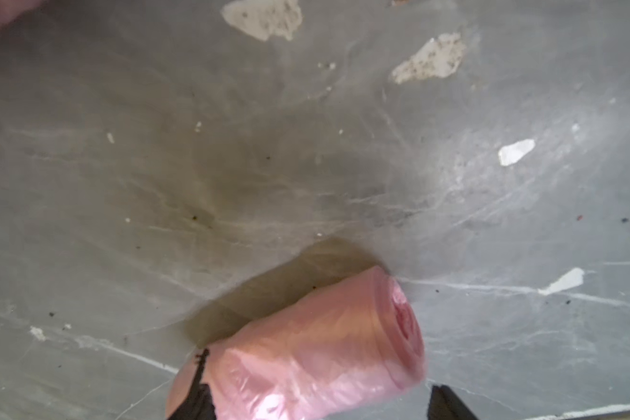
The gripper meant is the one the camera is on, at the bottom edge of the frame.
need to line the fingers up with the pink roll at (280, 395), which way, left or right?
left
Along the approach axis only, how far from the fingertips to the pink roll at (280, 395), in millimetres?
11 mm
